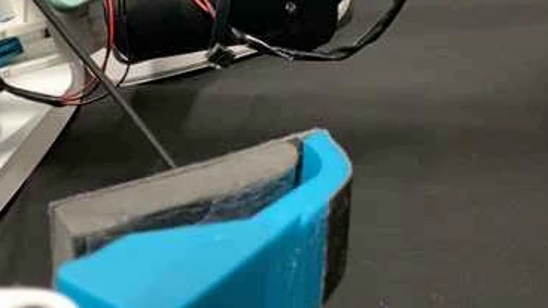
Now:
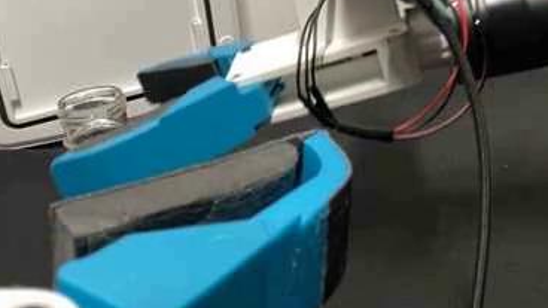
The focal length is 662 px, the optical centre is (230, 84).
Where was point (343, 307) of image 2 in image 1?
[510, 244]
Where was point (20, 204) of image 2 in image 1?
[145, 139]
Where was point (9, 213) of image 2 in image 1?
[136, 148]
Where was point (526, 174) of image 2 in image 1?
out of view
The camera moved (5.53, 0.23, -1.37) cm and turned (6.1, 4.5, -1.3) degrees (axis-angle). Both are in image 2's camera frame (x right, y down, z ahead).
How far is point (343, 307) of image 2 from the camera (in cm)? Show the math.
Same point in image 1: (510, 244)
Lens distortion: small
Corrected for the turn = (510, 244) rotated by (-6.1, -4.5, 1.3) degrees = (454, 321)
Disparity in x = 454 - 343 = 111 px
Pixels from centre = 454 - 230 = 224 px
Depth = (focal length × move right - pixels from centre × move ahead) / disparity = (662 × 5.53 - 224 × (-1.37)) / 111 = (3660.86 - (-306.88)) / 111 = 3967.74 / 111 = 35.7 cm
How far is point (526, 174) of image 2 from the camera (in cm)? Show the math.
Same point in image 1: out of view, so can't triangulate
Estimated depth ≈ 47.0 cm
